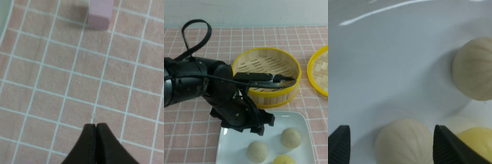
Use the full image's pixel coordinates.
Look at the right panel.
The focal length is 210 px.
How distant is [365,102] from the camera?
0.173 m

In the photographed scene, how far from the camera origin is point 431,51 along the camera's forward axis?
188 millimetres

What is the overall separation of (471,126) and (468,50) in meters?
0.080

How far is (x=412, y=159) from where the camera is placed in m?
0.157

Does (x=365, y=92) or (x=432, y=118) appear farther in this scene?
(x=432, y=118)

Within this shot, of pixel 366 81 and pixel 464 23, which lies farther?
pixel 464 23

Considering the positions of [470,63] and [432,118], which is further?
[432,118]

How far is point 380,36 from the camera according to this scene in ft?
0.554

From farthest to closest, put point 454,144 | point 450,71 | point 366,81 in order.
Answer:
point 450,71, point 366,81, point 454,144

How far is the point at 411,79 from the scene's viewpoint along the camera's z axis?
0.185 m

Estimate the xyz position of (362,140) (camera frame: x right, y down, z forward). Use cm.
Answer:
(-4.1, 5.0, 17.6)

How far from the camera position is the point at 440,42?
19.0 centimetres

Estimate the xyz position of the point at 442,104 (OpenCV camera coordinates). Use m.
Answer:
(0.030, 0.020, 0.199)

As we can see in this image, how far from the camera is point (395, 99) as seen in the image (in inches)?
7.17

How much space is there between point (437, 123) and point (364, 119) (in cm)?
7.0

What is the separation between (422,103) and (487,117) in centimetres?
7.3

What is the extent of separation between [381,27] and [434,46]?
0.163ft

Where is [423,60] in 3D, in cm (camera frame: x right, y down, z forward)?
(1.1, -1.9, 18.6)

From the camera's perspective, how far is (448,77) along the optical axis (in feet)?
0.648

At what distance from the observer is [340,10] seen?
148mm

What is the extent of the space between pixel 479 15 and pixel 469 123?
101 mm

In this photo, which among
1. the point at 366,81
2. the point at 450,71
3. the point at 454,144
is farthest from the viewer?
the point at 450,71

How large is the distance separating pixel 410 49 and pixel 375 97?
50 millimetres
